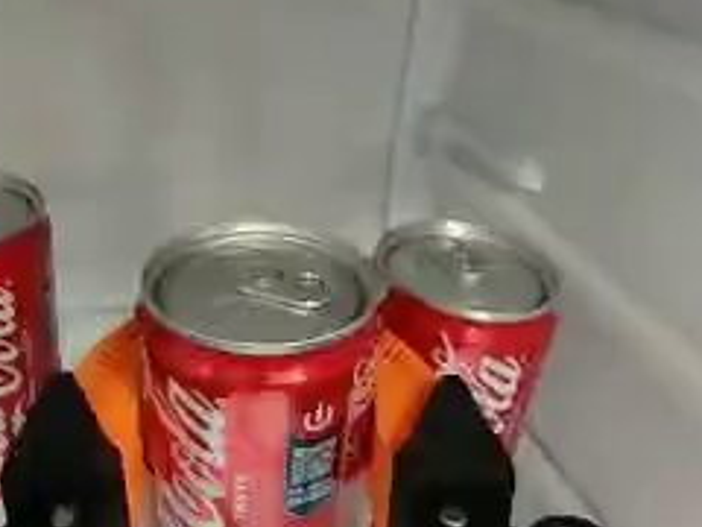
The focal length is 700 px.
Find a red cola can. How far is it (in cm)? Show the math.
Location: (466, 294)
Opposite edges: (399, 228), (538, 367)
Size in the image = sqrt((538 - 399)**2 + (367 - 228)**2) = 197 px
Physical size ~ 5.8 cm
Depth = focal length * physical size / size in the image = 700 * 5.8 / 197 = 20.6 cm
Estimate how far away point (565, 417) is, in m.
0.262
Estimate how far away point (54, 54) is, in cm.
33.0
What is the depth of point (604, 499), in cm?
24.4
